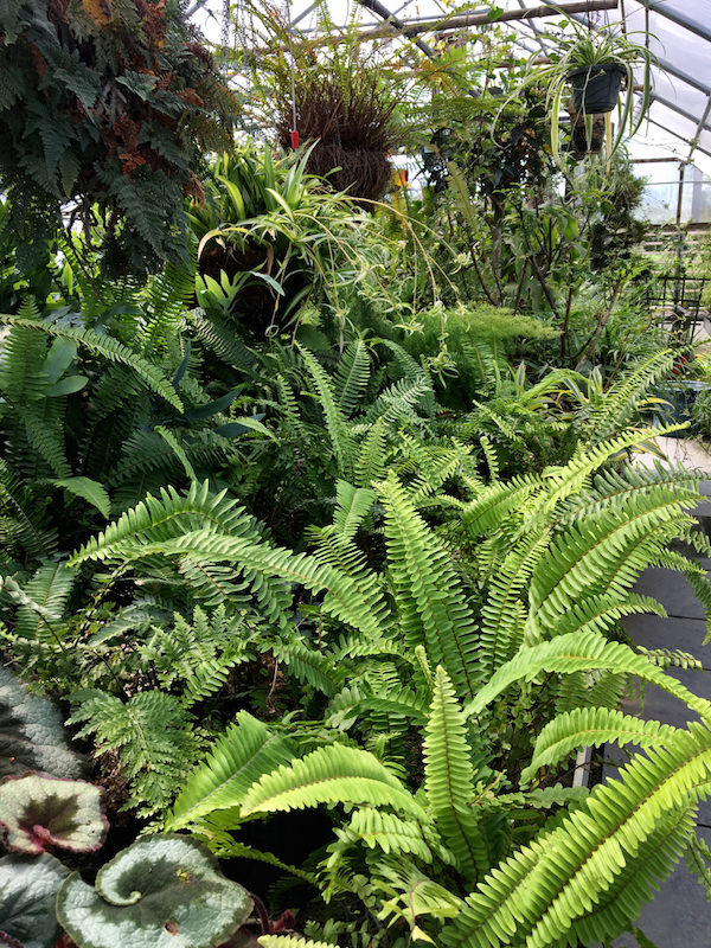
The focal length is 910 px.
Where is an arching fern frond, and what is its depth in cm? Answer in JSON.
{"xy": [453, 780], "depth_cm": 136.4}
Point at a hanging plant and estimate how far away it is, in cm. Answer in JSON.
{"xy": [595, 83], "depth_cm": 324.3}
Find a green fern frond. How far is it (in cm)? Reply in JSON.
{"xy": [429, 590], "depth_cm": 163.4}
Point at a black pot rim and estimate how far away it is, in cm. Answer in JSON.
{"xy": [596, 69], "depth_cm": 322.3}
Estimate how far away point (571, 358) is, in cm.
365.0
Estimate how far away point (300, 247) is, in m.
2.600
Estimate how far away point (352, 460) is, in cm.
220.7
